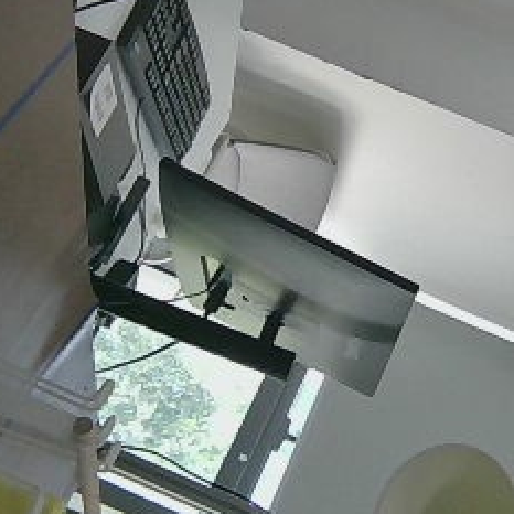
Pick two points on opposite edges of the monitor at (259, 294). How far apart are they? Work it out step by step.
Physical span: about 31.0 cm
Edges: (173, 252), (388, 358)
Span in the image = sqrt((388 - 173)^2 + (358 - 252)^2) = 240 px
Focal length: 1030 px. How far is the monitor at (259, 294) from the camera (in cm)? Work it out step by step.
Depth = focal length * physical span / span in the image = 1030 * 31.0 / 240 = 133.0 cm
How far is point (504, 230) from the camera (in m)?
2.705
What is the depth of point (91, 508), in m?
0.807
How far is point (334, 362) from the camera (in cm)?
142.8
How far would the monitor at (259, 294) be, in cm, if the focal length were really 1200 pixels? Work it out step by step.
Depth = focal length * physical span / span in the image = 1200 * 31.0 / 240 = 155.0 cm
